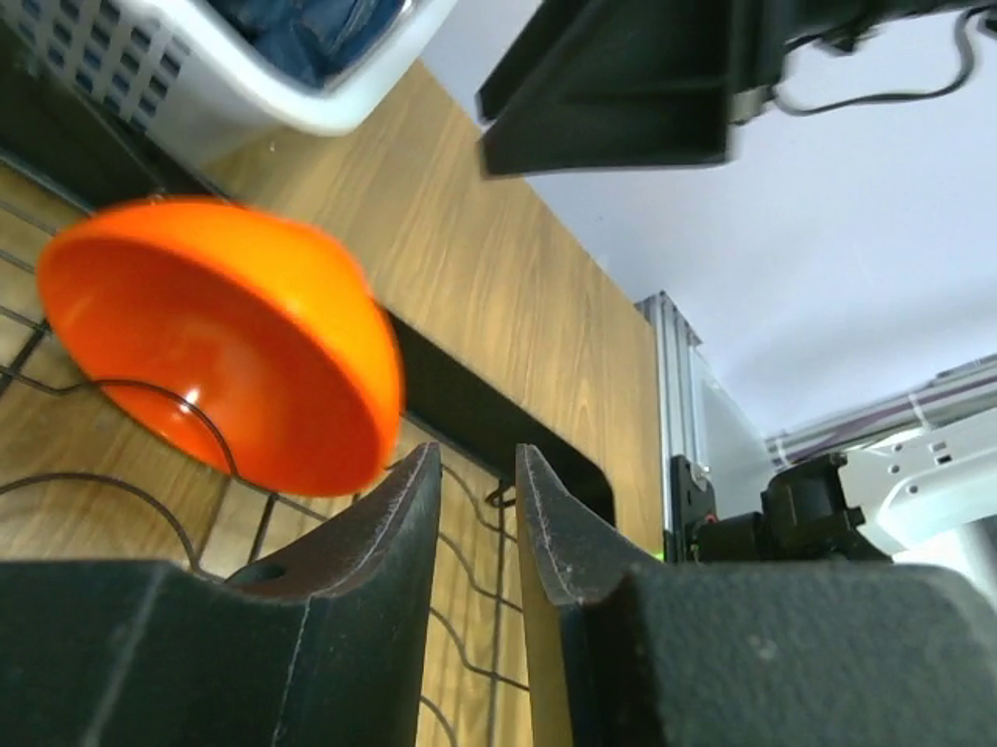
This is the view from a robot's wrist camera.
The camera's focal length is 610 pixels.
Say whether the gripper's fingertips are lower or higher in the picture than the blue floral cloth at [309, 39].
In the picture, the gripper's fingertips appear lower than the blue floral cloth at [309, 39].
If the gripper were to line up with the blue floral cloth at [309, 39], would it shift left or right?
To line up with the blue floral cloth at [309, 39], the gripper must shift left.
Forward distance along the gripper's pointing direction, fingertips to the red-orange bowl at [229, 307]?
Measured along the approach axis, the fingertips are short of the red-orange bowl at [229, 307] by 6.6 centimeters.
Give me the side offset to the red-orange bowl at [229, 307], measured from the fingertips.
The side-to-side move that centers the gripper on the red-orange bowl at [229, 307] is 8.4 centimeters to the left.
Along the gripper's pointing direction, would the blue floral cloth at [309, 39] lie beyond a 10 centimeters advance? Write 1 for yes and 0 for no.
1
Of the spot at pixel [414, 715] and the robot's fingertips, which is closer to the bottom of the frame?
The spot at pixel [414, 715] is nearer the bottom of the frame than the robot's fingertips.
